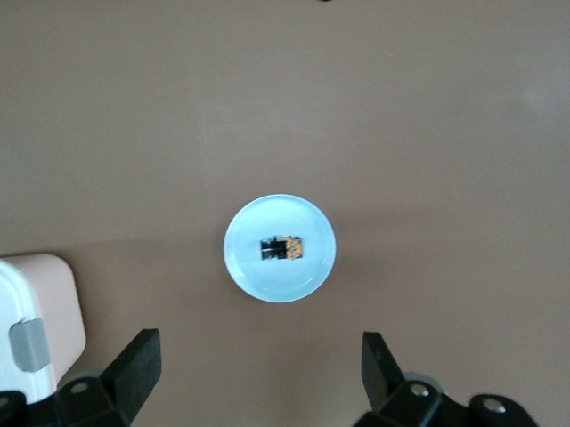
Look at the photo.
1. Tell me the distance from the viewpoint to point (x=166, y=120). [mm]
557 mm
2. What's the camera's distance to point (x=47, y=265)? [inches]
20.3 in
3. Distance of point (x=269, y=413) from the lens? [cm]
62.9 cm
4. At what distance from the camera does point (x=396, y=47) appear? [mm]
557 mm
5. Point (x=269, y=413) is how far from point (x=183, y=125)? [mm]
533 mm
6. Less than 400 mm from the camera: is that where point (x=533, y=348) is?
nope
